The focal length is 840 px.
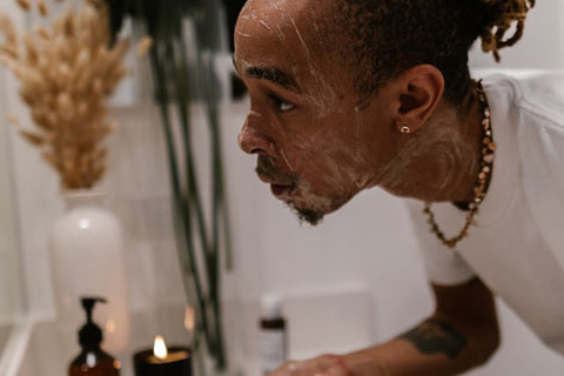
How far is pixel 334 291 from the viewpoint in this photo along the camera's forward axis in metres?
1.46

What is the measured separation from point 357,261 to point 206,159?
1.17 feet

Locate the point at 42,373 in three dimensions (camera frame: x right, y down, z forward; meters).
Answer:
(-0.38, 0.30, 1.34)

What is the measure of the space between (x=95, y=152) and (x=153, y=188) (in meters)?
0.11

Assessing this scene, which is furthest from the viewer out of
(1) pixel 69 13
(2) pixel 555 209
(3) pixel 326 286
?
(3) pixel 326 286

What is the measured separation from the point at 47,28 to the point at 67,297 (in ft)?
1.43

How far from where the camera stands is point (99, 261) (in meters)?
1.24

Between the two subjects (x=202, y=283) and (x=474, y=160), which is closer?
(x=474, y=160)

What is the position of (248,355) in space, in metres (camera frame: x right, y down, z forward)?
(-0.06, 0.28, 1.41)

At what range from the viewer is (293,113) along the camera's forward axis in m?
0.73

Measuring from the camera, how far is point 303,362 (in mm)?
960

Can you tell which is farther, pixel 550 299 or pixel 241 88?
pixel 241 88

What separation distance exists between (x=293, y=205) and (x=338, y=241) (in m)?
0.69

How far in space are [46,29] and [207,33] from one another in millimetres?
239

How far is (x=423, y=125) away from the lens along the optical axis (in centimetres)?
77

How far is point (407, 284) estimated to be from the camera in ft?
4.94

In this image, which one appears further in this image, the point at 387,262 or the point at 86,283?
the point at 387,262

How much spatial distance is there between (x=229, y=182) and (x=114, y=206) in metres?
0.19

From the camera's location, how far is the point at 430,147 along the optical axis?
0.79 metres

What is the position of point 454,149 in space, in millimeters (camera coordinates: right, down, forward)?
(167, -37, 805)

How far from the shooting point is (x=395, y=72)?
0.72m

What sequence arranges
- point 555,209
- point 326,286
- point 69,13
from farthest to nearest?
point 326,286
point 69,13
point 555,209

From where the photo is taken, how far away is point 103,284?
1.25m
